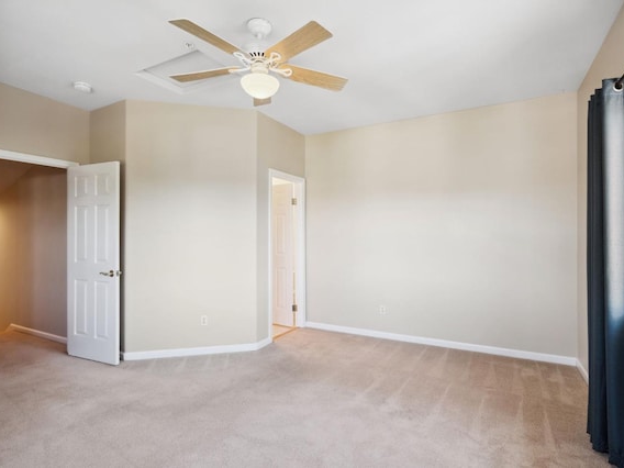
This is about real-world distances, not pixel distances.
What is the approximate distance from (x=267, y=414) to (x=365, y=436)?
0.73 meters

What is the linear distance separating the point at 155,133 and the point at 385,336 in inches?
141

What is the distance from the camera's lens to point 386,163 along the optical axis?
14.3 feet

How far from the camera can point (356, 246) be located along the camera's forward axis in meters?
4.57

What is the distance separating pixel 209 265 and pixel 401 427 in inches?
99.3

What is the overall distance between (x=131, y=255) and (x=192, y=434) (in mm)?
2108

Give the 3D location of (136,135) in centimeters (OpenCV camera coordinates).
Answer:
(-186, -105, 371)

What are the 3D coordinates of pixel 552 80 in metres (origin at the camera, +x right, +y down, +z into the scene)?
(2.19, -1.39, 3.07)

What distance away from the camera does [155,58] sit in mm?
2828

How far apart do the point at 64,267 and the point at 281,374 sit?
3.01 m

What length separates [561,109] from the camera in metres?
3.36

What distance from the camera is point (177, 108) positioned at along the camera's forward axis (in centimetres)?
379

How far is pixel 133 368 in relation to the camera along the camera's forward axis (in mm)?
3431

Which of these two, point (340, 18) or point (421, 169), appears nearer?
point (340, 18)

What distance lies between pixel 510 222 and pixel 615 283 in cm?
188

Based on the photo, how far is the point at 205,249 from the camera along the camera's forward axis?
385 centimetres

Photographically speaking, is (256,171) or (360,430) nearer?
(360,430)

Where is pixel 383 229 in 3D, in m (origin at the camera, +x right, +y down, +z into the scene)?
(0.92, -0.06, 4.37)

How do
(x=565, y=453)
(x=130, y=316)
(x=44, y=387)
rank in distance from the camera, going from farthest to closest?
(x=130, y=316), (x=44, y=387), (x=565, y=453)

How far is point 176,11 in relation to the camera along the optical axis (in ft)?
7.20

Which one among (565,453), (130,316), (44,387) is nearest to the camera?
(565,453)

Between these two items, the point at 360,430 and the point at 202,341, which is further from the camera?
the point at 202,341

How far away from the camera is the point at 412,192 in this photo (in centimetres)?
417
